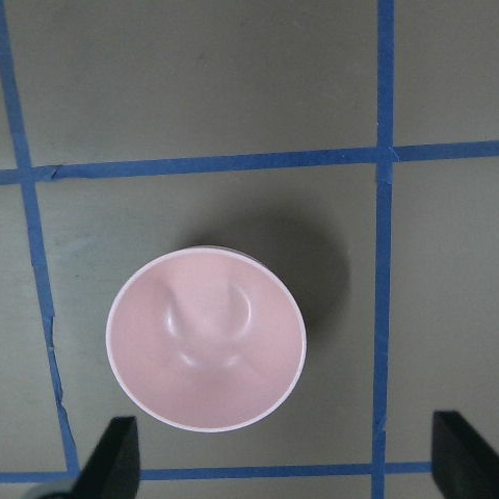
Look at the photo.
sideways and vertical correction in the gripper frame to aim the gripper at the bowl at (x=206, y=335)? Move 4.2 cm left and 2.2 cm down.
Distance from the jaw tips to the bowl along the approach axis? About 18.5 cm.
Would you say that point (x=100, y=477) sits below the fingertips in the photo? Yes.
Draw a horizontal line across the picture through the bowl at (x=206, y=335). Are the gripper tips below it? Yes.
